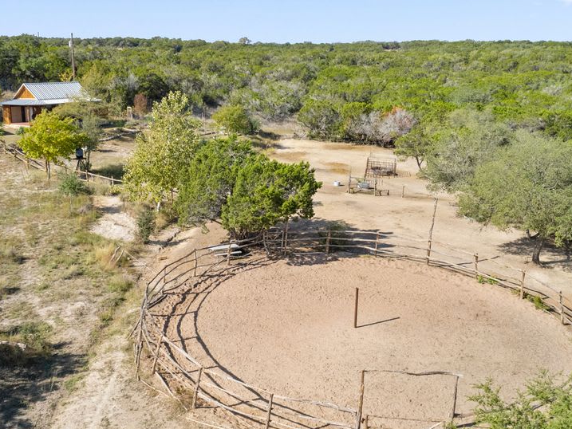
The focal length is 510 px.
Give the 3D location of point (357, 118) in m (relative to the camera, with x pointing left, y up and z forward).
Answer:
(-7.30, 9.95, 54.22)

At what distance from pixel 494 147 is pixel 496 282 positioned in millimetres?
12952

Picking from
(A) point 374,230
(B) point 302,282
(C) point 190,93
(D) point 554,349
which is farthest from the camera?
(C) point 190,93

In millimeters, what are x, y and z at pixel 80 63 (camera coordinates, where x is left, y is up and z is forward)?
(30410, 22385, 75161)

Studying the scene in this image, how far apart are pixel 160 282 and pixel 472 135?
22.8 m

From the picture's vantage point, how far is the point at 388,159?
49.1 m

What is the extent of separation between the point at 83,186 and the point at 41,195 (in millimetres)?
2566

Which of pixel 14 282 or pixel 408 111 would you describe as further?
pixel 408 111

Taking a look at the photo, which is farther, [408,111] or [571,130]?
[408,111]

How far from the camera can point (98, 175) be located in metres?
34.9

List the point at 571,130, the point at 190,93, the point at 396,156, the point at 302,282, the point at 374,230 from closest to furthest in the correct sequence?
1. the point at 302,282
2. the point at 374,230
3. the point at 571,130
4. the point at 396,156
5. the point at 190,93

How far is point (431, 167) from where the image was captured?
33286mm

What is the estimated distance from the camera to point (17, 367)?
1522cm

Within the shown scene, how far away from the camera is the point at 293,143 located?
2187 inches

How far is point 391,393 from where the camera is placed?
14.8 meters

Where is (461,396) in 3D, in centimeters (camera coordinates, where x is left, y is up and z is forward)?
(-499, -520, 1482)

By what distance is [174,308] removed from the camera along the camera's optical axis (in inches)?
747

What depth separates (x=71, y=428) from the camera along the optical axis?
1288 centimetres

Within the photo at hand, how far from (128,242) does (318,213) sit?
11712 mm

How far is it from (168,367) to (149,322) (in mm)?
2580

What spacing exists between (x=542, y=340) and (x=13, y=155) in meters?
38.2

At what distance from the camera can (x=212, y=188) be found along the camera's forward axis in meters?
23.4

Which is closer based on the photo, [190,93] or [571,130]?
[571,130]
